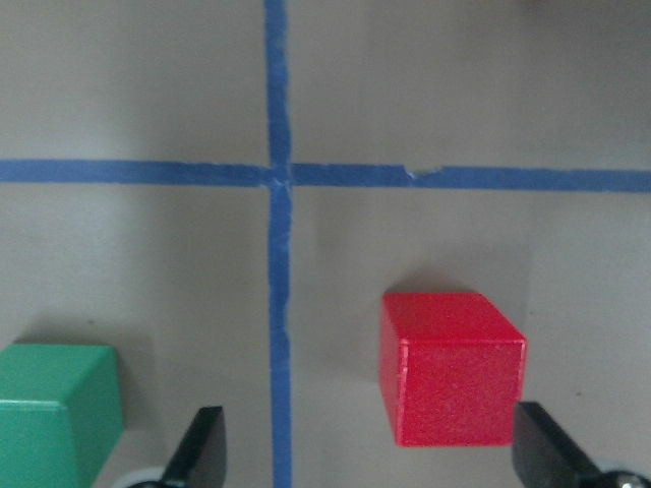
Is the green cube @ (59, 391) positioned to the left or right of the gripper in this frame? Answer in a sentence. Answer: Relative to the end effector, the green cube @ (59, 391) falls on the left.
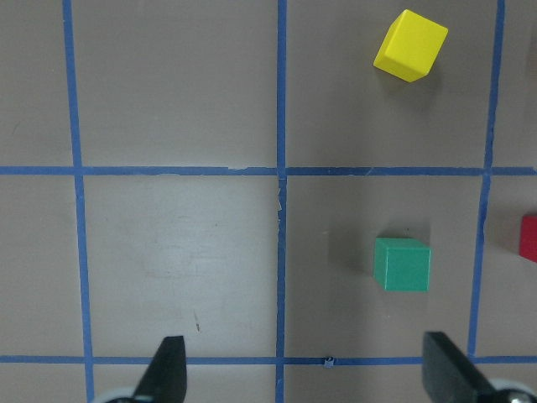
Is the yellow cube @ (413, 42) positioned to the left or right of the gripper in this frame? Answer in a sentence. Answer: Relative to the end effector, the yellow cube @ (413, 42) falls on the right.
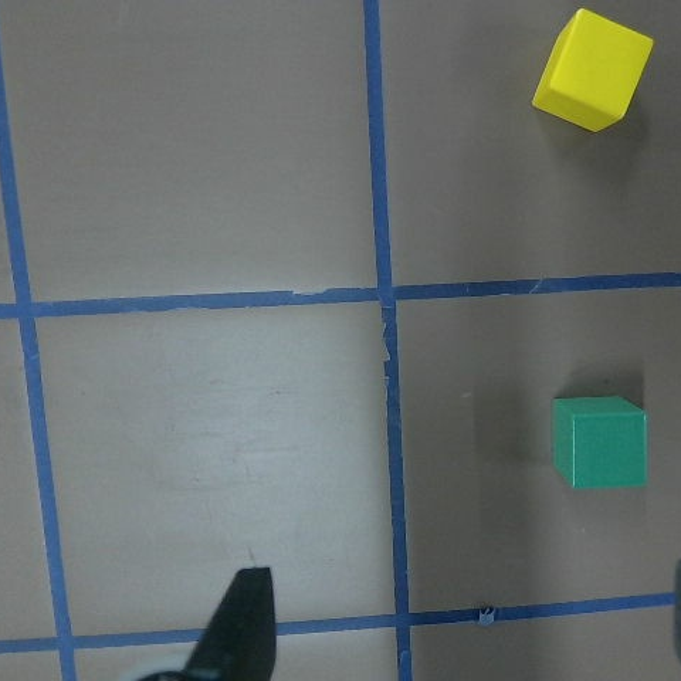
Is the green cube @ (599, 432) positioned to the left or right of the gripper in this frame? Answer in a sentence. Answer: Relative to the end effector, the green cube @ (599, 432) falls on the right.
